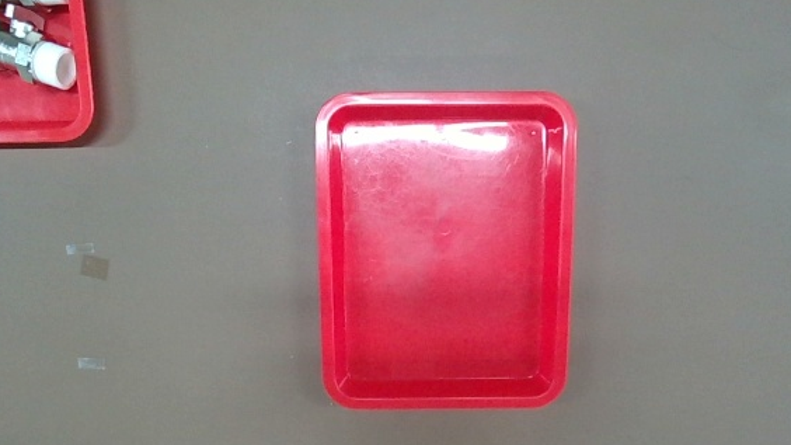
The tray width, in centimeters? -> 26.7 cm
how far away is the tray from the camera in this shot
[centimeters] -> 56.7 cm
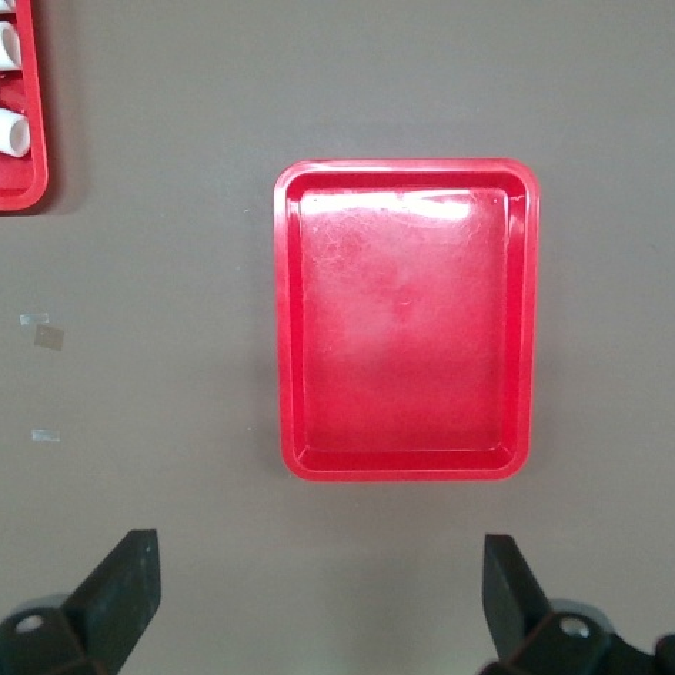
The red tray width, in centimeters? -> 26.7 cm
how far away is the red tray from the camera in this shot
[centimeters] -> 59.4 cm
